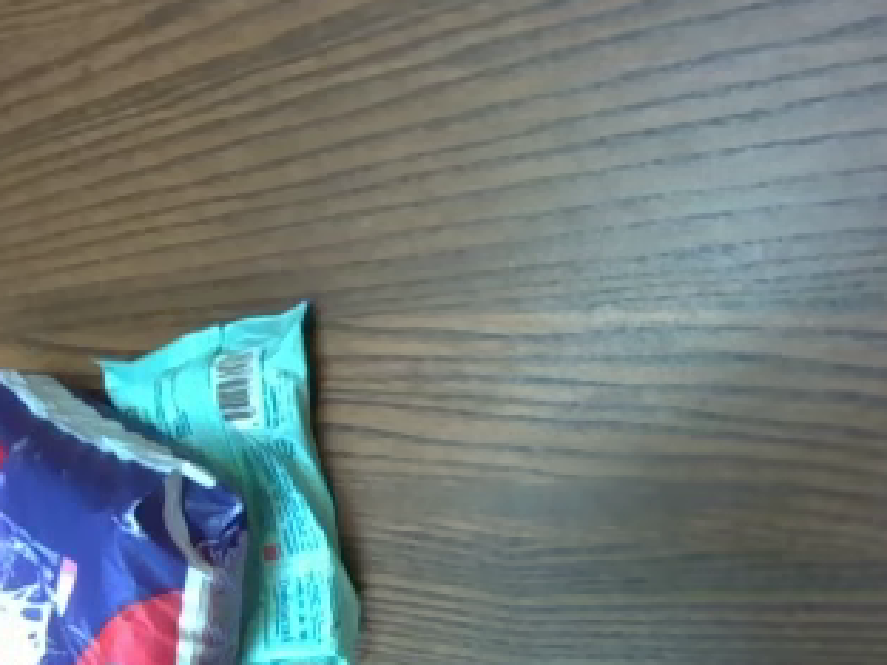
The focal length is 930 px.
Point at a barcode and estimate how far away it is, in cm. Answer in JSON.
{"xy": [234, 368], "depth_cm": 31.0}
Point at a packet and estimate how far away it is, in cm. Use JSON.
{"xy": [89, 541], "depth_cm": 25.5}
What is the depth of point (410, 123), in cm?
30.6
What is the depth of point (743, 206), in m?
0.268
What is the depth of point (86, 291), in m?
0.363
